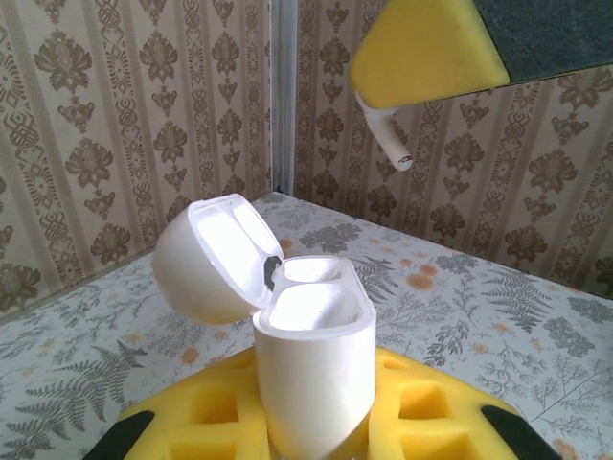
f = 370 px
* **pixel column 517, row 377 depth:** 0.430 meters
* **estimated 3D distance, pixel column 359, row 199 to the white charging case at column 311, row 374:** 0.789 meters
* **the white charging case at column 311, row 374 range from camera:** 0.057 meters
